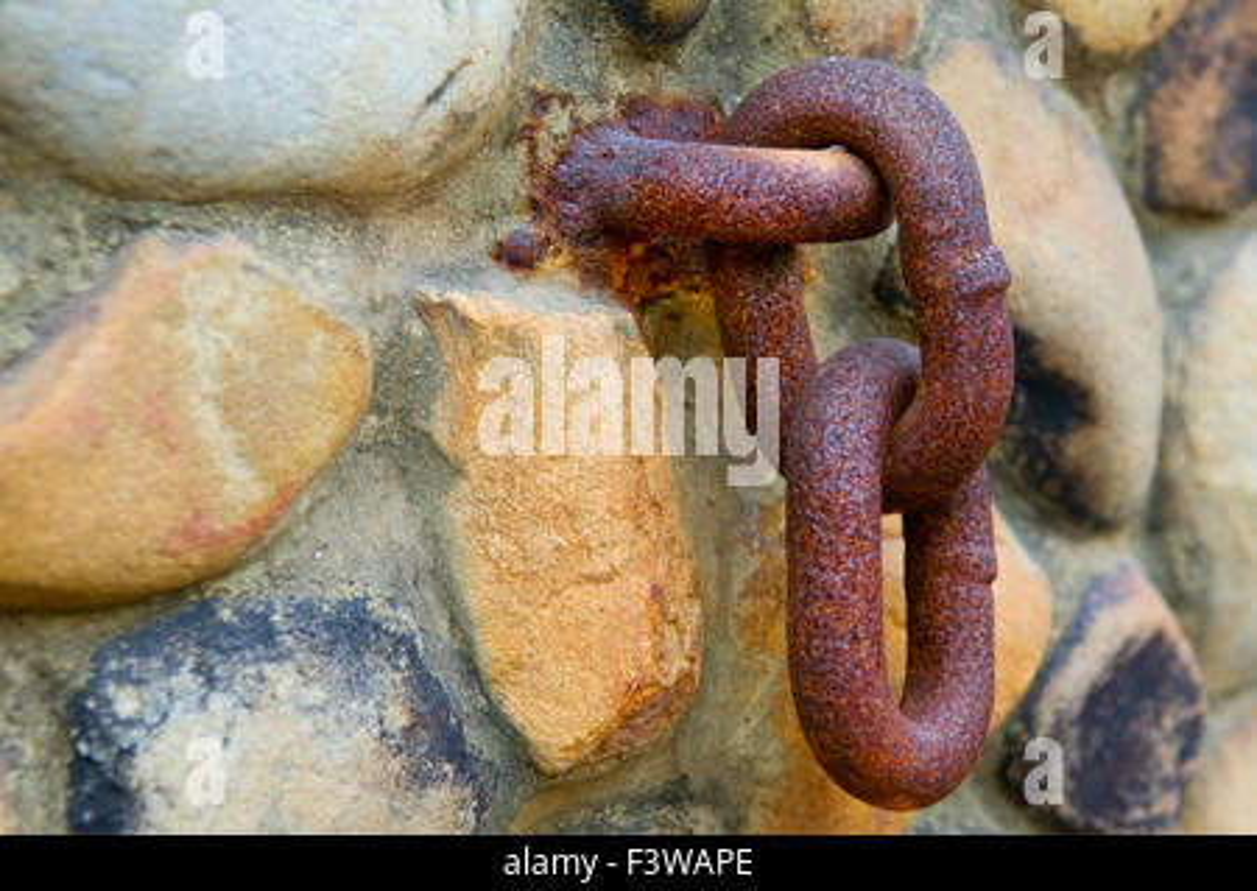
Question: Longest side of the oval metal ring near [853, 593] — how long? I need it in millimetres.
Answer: 124

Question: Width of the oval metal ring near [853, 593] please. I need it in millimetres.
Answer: 55

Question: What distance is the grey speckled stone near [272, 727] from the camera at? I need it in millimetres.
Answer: 496

